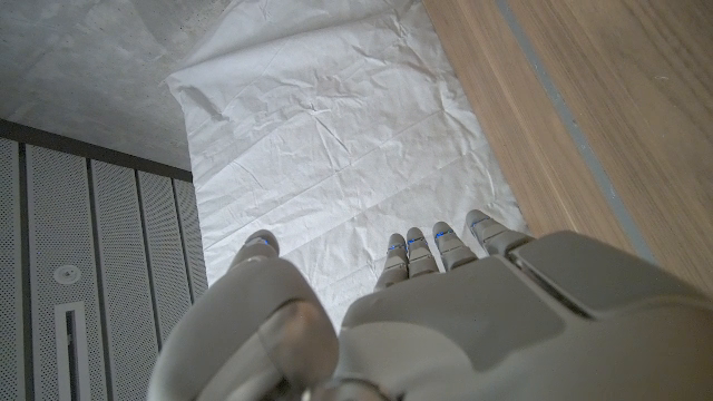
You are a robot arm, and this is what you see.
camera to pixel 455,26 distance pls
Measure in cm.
47.5
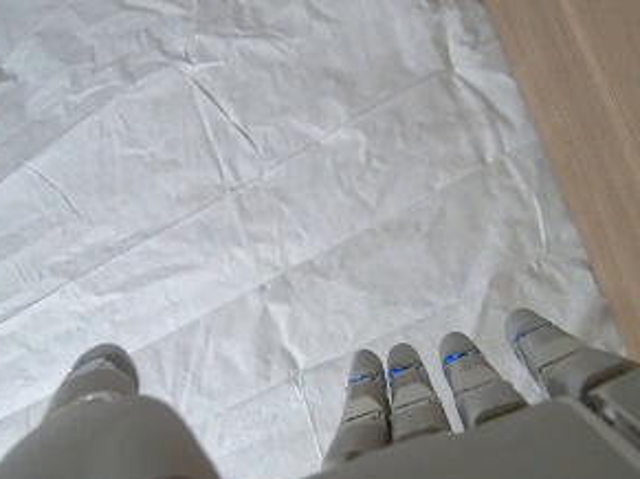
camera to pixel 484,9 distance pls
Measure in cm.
60.4
